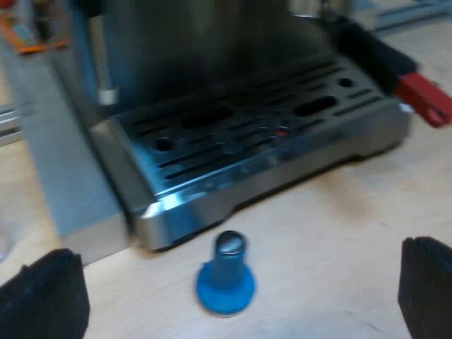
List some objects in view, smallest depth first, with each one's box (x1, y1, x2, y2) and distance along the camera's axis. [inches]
- red and black clamp: [322, 13, 452, 128]; 12.7 in
- blue coffee tamper: [196, 230, 255, 315]; 13.2 in
- silver espresso machine: [49, 0, 411, 251]; 17.0 in
- gray metal bar: [0, 105, 22, 146]; 18.1 in
- orange object: [0, 13, 68, 54]; 19.6 in
- gray metal bar: [375, 1, 452, 32]; 26.2 in

